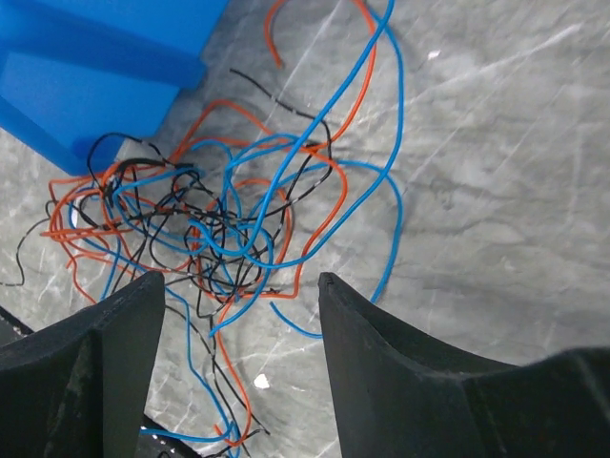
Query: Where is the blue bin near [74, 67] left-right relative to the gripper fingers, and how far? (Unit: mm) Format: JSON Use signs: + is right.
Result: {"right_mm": -67}
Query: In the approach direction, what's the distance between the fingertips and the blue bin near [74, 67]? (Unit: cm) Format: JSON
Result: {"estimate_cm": 7.4}
